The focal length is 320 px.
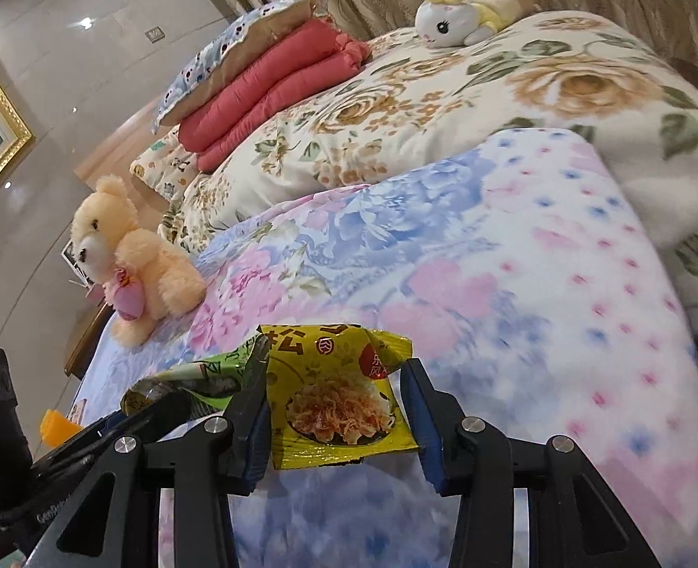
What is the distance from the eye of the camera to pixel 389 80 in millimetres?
459

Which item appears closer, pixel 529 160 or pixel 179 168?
pixel 529 160

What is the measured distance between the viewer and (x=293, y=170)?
0.477 metres

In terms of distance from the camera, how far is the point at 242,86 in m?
0.682

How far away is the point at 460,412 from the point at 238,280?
0.983 ft

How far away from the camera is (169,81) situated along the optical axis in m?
1.137

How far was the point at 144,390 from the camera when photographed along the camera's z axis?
0.504 ft

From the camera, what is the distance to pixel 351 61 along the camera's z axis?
0.647m

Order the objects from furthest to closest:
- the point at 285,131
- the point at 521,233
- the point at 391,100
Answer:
the point at 285,131 > the point at 391,100 > the point at 521,233

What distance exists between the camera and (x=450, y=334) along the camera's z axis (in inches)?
6.38

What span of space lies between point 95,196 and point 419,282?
0.403 meters

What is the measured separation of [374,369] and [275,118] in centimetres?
71.8

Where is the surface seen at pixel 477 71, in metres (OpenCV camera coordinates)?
(0.178, -0.290, 0.337)

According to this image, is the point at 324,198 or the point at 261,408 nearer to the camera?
the point at 261,408

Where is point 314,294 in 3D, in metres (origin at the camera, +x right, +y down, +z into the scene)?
(-0.027, 0.008, 0.249)

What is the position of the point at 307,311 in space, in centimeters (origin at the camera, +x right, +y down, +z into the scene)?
(-3.2, 2.1, 23.9)

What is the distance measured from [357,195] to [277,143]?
329mm

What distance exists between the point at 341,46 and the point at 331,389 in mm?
896

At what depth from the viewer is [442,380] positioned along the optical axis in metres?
0.148

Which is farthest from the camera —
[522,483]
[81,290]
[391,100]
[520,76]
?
[81,290]

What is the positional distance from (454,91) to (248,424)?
440 millimetres

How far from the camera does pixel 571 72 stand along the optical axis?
22.0cm
